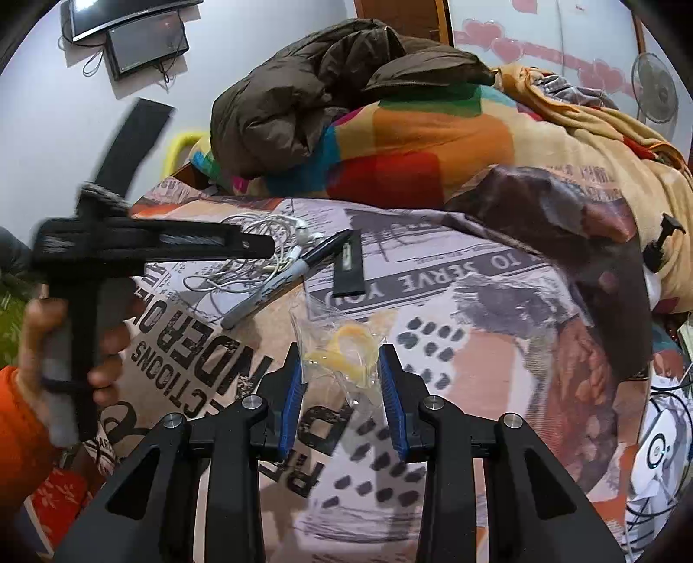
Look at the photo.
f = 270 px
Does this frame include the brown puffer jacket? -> Yes.
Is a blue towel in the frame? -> No.
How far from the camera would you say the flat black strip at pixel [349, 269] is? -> 0.215 m.
